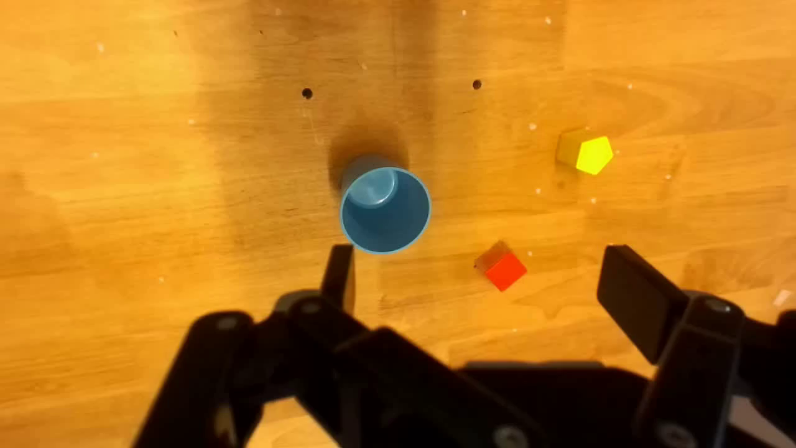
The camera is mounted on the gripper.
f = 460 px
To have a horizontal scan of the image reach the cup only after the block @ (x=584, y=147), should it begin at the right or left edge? right
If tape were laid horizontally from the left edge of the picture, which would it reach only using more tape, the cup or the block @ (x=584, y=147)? the block
